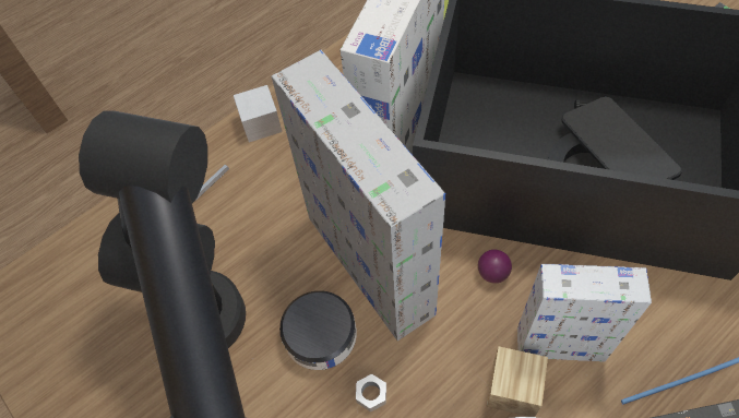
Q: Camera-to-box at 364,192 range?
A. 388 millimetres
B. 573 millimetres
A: B
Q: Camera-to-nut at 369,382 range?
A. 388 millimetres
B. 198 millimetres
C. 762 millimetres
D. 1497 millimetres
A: C
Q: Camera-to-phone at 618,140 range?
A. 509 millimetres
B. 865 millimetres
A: B
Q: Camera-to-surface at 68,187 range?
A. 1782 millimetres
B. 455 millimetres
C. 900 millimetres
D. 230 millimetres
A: A
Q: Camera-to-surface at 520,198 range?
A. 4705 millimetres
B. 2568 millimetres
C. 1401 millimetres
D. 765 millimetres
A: D
